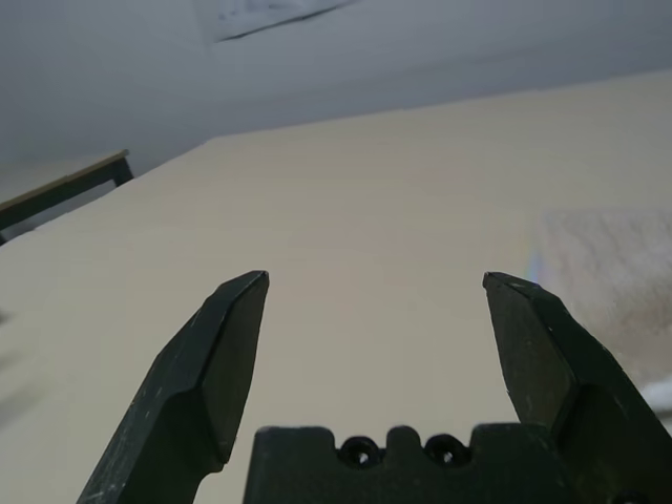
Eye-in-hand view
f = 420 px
For the point at (x=124, y=293) versus the point at (x=133, y=30), closer to the camera is the point at (x=124, y=293).
Of the two, the point at (x=243, y=53) and the point at (x=499, y=56), the one nearest the camera is the point at (x=499, y=56).
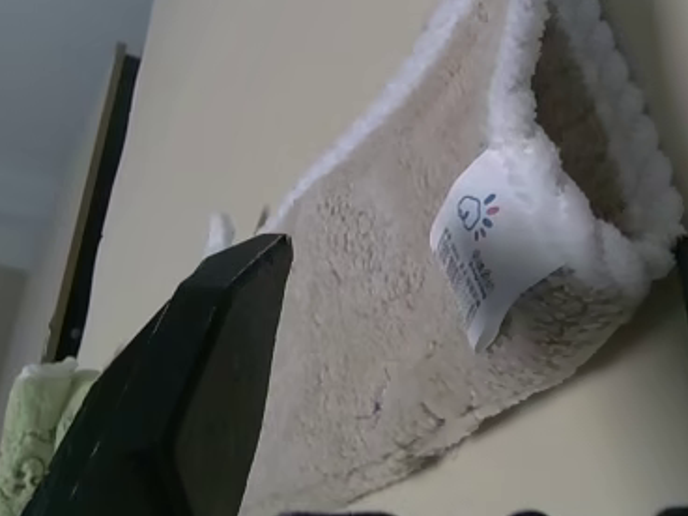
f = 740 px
For the point at (x=27, y=243) versus the small white tag at (x=483, y=245), closer to the camera is the small white tag at (x=483, y=245).
Of the two, the point at (x=305, y=62) and the point at (x=554, y=505), the one nearest the camera is the point at (x=554, y=505).
